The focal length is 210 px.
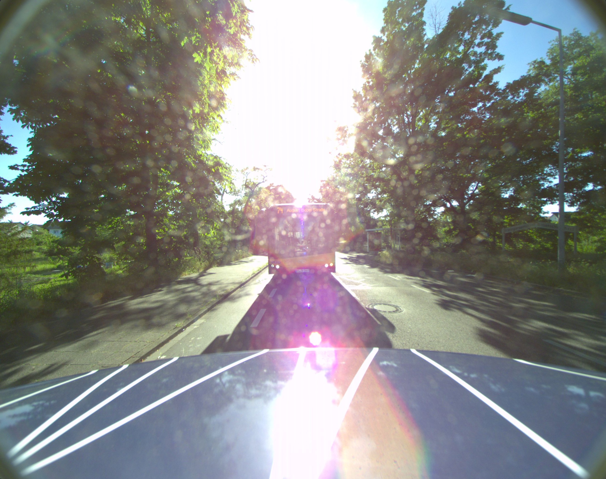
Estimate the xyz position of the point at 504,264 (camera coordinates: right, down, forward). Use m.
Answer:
(8.40, 0.93, 8.90)

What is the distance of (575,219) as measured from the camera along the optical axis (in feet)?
52.1

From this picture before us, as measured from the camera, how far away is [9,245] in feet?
27.4

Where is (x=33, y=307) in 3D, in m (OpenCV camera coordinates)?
(-5.73, 1.38, 4.50)

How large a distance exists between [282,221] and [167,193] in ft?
22.0

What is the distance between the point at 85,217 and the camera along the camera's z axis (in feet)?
24.7

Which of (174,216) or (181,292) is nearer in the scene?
(181,292)

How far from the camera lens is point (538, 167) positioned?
538 inches

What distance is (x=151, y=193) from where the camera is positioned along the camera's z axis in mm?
8958

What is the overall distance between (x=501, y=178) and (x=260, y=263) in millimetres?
13379

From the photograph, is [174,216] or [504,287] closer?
[504,287]

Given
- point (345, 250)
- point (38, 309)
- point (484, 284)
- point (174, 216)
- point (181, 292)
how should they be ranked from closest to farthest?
point (38, 309), point (181, 292), point (484, 284), point (174, 216), point (345, 250)

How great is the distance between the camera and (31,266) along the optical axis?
8.55 metres

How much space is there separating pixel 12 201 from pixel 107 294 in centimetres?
286

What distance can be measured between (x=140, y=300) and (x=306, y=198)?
44.4 m

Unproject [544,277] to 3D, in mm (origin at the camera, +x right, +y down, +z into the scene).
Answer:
(7091, 1039, 6278)

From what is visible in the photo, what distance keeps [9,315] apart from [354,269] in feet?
36.6

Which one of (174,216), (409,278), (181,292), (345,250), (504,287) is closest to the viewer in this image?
(181,292)

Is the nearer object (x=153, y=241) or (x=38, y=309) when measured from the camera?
(x=38, y=309)

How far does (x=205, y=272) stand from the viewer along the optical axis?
1046 centimetres

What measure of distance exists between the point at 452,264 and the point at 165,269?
44.4ft

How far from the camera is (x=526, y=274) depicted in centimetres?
702

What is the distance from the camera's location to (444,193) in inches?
767
